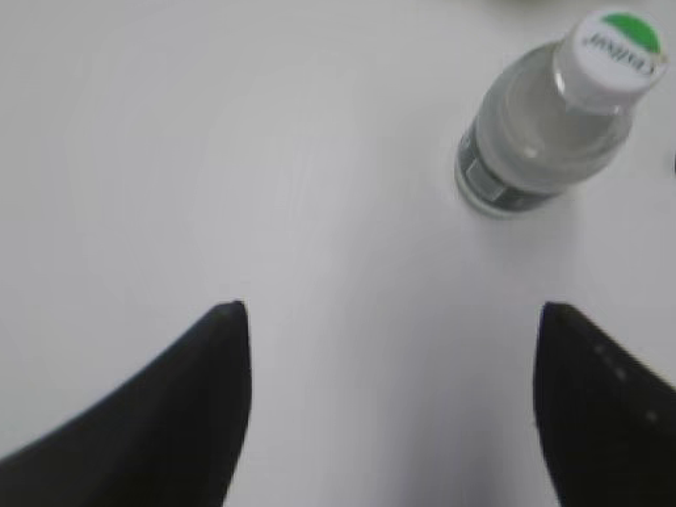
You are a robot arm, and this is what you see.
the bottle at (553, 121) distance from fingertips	14.4cm.
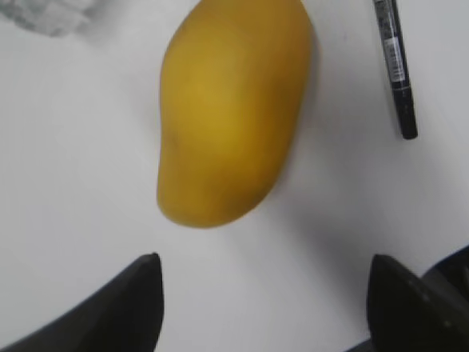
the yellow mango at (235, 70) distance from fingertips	8.4cm.
